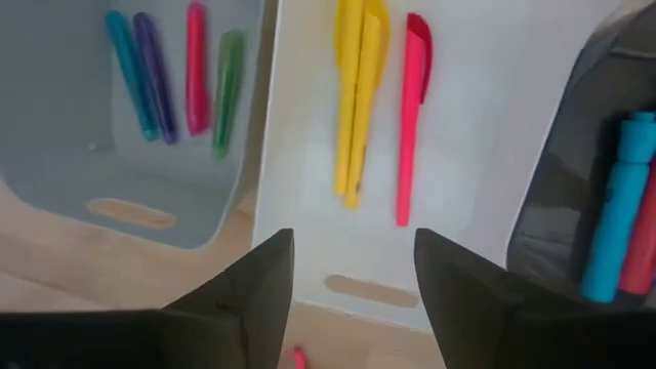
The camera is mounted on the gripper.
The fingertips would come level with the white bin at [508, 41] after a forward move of 12.6 cm.
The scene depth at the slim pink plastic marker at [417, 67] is 21.2 cm.
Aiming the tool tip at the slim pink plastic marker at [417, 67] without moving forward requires 4.8 cm to the right and 5.3 cm up.
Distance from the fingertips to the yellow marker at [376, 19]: 15.6 cm.
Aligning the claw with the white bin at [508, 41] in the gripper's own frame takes 10.3 cm to the right and 6.9 cm up.
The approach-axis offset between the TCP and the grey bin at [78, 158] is 13.8 cm.
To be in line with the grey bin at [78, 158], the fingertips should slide 19.3 cm to the left.
